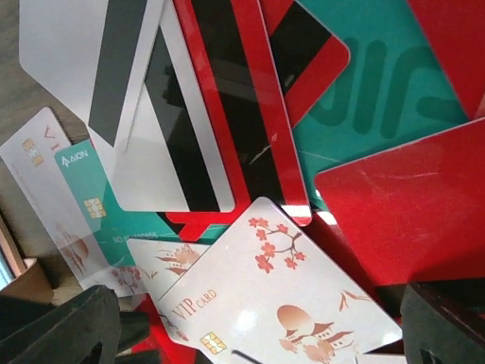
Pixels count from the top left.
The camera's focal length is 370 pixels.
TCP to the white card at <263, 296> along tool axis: 0.7 in
